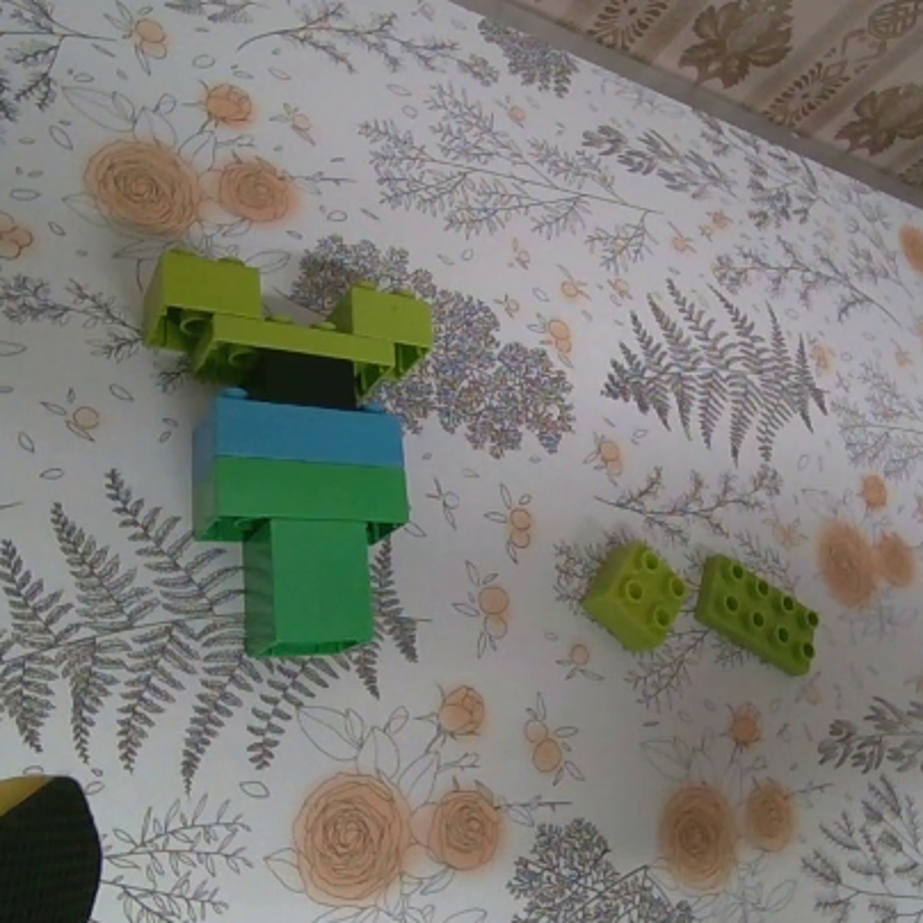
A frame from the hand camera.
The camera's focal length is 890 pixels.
With respect to the gripper tips, the lateral displacement of the green brick at (309, 599) is 0.063 meters left.
Taken left-right from the claw, the green block at (633, 599) is located 0.047 meters right.
Only counting the approach direction, the green block at (633, 599) is forward of the fingertip plane by 0.230 meters.
The fingertips would come level with the green brick at (309, 599) after a forward move of 0.160 meters.
